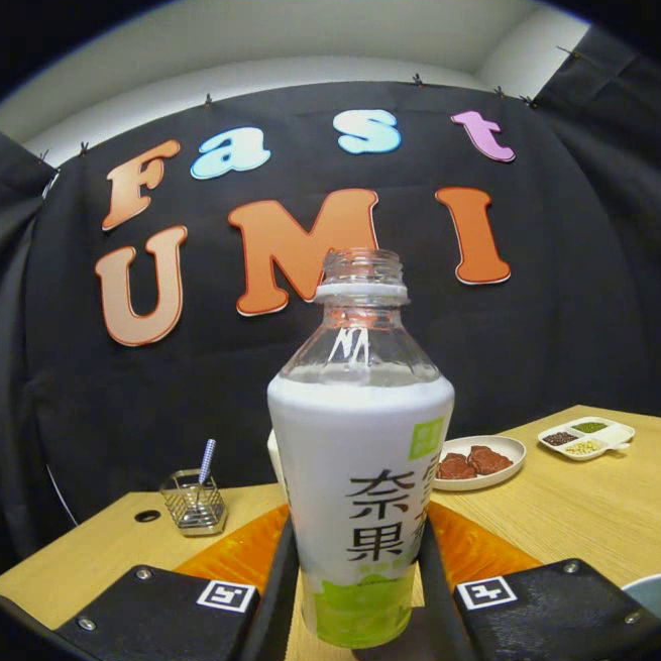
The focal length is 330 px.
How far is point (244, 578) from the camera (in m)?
0.077
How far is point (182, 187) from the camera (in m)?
0.653
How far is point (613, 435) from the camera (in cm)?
44.1
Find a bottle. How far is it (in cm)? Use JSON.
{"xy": [360, 393], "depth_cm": 8.4}
